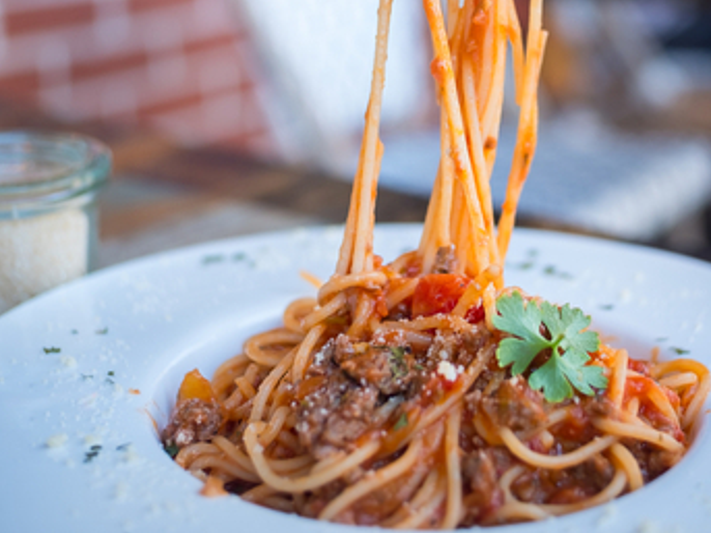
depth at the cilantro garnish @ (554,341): 37 centimetres
